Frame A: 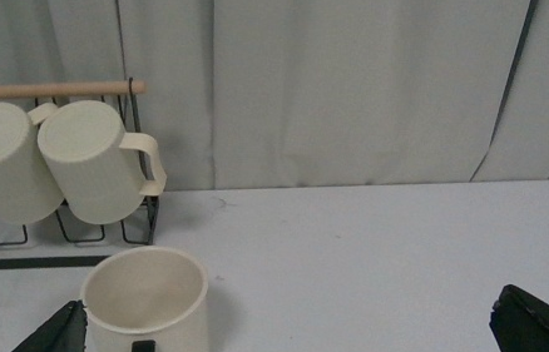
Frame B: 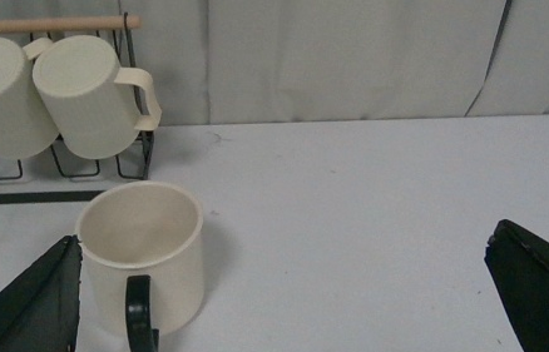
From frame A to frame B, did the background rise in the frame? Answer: Yes.
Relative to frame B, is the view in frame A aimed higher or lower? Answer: Higher.
